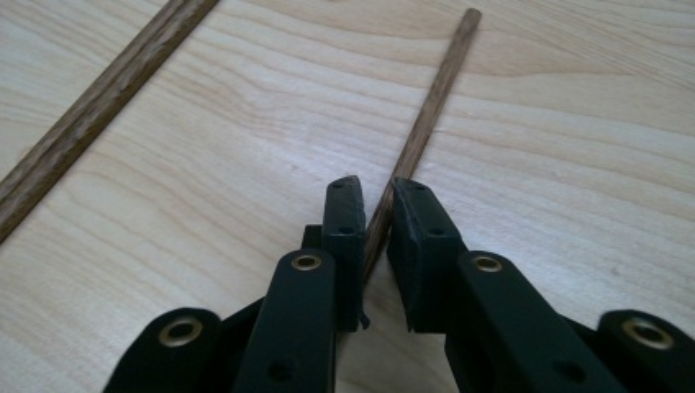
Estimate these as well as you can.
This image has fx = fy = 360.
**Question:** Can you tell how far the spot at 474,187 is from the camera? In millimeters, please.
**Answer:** 119 mm.

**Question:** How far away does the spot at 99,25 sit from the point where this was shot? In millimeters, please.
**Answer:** 153 mm.

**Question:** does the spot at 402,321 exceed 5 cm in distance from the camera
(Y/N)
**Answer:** Y.

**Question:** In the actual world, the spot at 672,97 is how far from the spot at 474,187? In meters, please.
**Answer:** 0.085 m.

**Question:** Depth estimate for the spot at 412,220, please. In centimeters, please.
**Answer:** 8.0 cm.

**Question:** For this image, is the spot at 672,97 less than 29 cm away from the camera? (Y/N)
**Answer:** Y.

